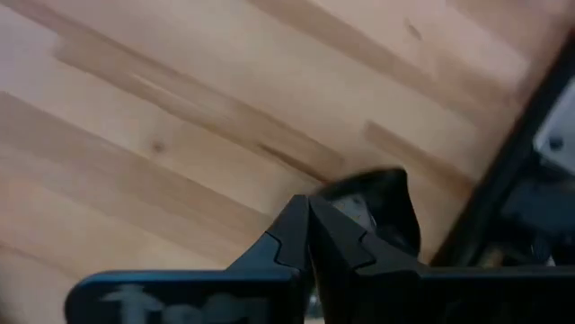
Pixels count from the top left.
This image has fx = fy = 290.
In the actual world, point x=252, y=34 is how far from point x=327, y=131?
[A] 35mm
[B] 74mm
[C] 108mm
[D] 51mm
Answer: B
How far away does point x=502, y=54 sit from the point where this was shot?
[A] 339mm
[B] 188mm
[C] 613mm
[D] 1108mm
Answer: B
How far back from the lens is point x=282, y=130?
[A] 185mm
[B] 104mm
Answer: A
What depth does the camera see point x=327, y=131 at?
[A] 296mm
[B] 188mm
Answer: B
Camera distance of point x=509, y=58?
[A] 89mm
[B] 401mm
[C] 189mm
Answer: C
